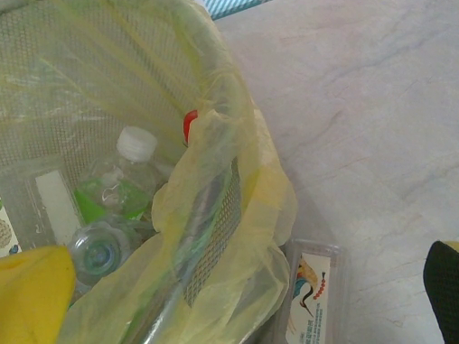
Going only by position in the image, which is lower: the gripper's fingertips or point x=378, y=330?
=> point x=378, y=330
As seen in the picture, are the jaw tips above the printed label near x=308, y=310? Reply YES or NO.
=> YES
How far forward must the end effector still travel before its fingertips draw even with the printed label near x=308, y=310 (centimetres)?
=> approximately 12.9 cm
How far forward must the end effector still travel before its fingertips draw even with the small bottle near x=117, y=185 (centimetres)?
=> approximately 19.7 cm
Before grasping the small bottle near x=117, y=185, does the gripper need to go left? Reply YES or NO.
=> YES
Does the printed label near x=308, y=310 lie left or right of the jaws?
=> right
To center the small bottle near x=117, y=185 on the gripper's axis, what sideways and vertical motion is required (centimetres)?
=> 11.6 cm left / 11.6 cm down
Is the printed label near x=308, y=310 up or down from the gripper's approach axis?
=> down
